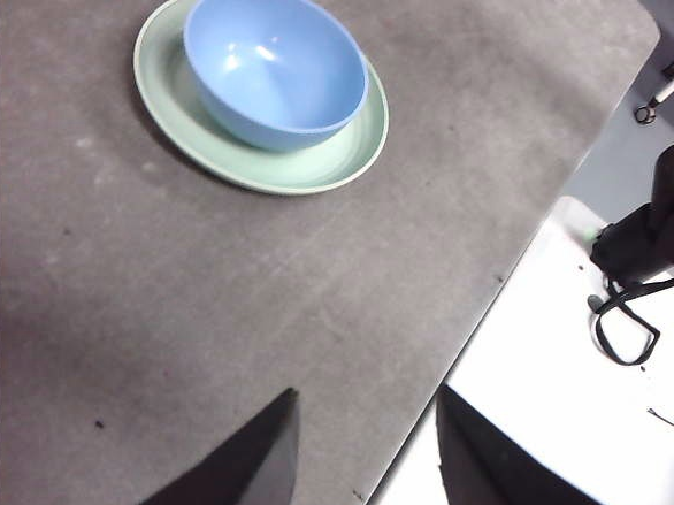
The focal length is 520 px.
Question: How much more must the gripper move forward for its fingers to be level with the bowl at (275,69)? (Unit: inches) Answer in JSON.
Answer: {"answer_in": 14.6}

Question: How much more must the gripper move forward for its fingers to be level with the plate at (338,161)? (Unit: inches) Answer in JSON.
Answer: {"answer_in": 13.2}

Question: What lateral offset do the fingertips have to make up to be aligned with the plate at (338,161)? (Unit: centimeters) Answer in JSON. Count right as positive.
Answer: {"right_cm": -2.7}

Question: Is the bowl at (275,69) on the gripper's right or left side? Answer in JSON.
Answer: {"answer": "left"}

